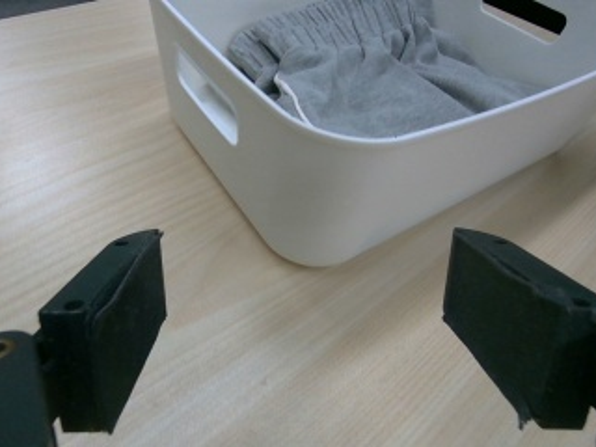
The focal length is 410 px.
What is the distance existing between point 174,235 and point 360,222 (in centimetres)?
10.4

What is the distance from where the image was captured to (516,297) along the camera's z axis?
76 millimetres

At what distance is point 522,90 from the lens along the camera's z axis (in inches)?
12.66

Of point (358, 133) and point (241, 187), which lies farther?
point (358, 133)

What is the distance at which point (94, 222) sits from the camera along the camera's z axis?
22.0 cm

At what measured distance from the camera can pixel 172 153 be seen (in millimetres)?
264

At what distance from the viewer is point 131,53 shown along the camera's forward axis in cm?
33.9

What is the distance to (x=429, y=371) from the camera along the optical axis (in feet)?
0.64

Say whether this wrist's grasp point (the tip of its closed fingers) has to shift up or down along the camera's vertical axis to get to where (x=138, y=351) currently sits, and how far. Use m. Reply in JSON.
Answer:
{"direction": "down", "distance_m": 0.019}

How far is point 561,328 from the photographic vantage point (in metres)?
0.07

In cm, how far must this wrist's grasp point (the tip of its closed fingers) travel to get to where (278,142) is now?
6.0

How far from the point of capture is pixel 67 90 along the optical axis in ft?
0.96

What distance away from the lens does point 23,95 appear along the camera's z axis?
0.929 feet

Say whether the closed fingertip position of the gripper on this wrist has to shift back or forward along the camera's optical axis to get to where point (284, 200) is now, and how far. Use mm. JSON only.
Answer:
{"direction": "forward", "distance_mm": 67}

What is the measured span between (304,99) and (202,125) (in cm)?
6.0

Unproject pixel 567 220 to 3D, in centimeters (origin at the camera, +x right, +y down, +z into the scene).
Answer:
(17.6, -0.2, 27.4)

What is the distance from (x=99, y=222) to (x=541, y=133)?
251 millimetres

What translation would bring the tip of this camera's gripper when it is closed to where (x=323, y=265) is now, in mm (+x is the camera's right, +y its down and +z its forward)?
(10, 14, 98)

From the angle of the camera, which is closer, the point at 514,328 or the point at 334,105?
the point at 514,328

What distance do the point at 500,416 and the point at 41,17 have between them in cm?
46.3

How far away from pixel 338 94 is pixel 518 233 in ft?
0.47

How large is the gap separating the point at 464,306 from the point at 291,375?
112 millimetres

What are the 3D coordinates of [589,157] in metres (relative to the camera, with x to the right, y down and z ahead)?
(0.225, -0.051, 0.325)

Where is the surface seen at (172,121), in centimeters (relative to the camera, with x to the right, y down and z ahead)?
(-9.1, -7.3, 28.6)

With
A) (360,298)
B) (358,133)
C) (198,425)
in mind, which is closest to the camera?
(198,425)

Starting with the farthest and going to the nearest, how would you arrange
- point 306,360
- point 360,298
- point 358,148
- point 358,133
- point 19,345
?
point 358,133 → point 360,298 → point 306,360 → point 358,148 → point 19,345

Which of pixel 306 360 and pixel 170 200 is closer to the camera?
pixel 306 360
